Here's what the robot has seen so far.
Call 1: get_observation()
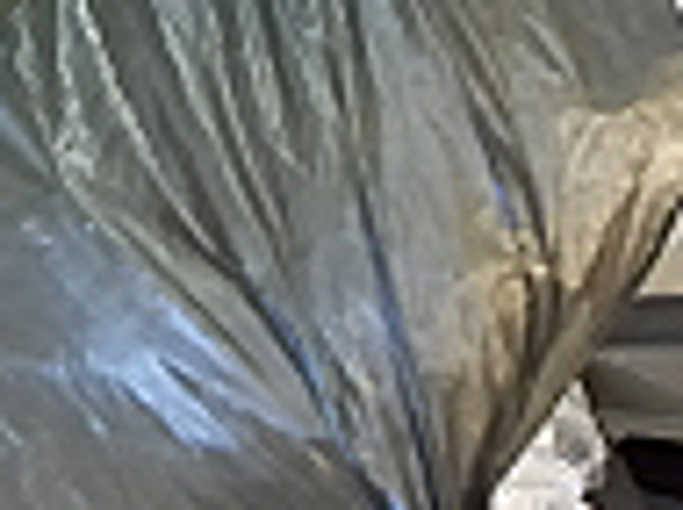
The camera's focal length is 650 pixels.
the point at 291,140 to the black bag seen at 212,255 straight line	2.9 cm
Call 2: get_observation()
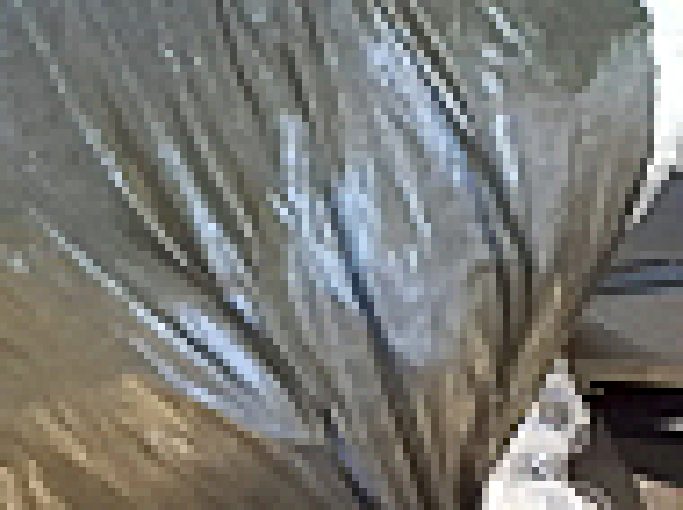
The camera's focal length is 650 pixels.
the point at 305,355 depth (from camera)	11.7 cm
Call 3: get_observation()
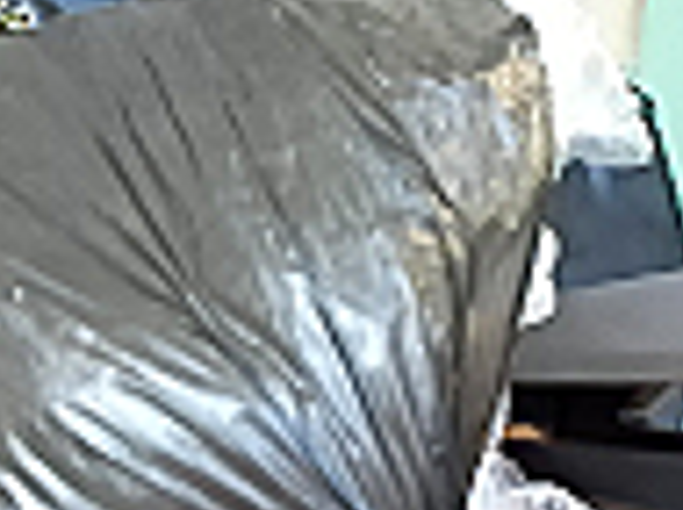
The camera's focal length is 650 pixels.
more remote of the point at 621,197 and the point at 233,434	the point at 621,197
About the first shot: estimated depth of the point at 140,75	13.8 cm
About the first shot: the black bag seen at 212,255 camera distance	12.8 cm
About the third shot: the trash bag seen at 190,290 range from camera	12.6 cm
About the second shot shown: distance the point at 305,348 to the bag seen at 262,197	3.0 cm
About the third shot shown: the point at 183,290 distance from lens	12.6 cm
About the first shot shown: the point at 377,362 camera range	12.1 cm
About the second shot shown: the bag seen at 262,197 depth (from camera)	12.4 cm
